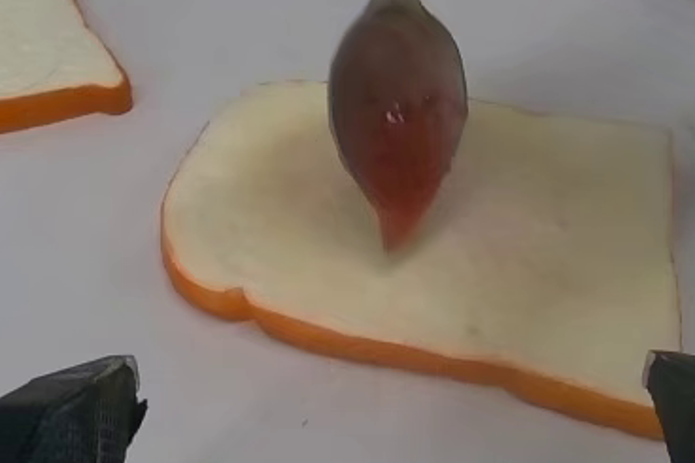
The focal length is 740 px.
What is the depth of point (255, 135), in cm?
21.9
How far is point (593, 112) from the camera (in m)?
0.25
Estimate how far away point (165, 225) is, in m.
0.19
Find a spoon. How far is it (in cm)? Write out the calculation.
Position in the image: (399, 101)
Edge pixels: (337, 52), (457, 52)
Apparent span = 457 - 337 = 120 px
Physical span ≈ 2.4 cm
Distance = focal length × physical span / apparent span = 740 × 2.4 / 120 = 14.8 cm
